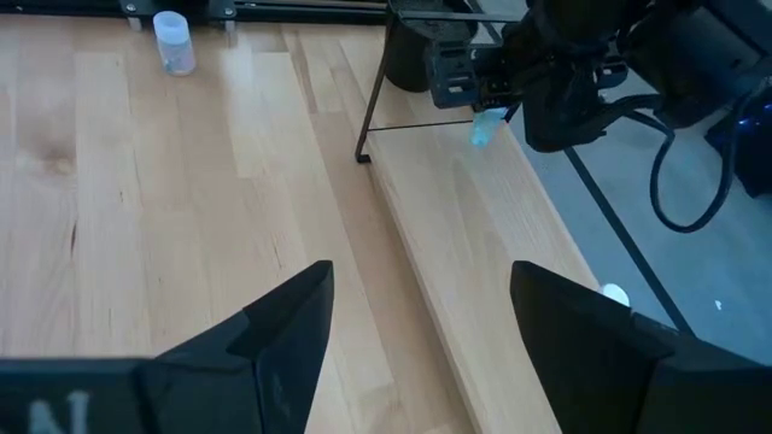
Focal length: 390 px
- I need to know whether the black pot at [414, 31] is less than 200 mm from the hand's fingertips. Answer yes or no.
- No.
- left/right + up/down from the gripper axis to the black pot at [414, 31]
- Right 23 mm / up 96 mm.
